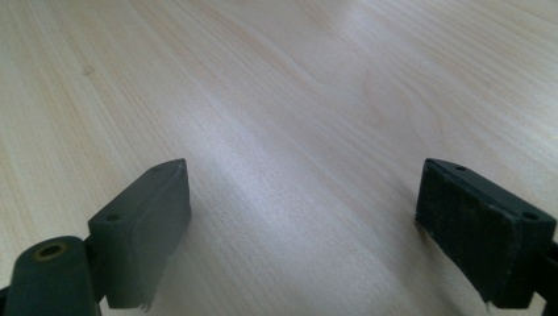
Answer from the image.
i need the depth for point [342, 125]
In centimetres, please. 12.1 centimetres
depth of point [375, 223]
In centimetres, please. 10.1 centimetres
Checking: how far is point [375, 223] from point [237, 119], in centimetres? 6.9 centimetres
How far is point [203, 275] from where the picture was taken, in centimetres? 9.4 centimetres
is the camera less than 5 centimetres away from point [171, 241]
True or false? false
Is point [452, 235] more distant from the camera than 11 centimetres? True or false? false
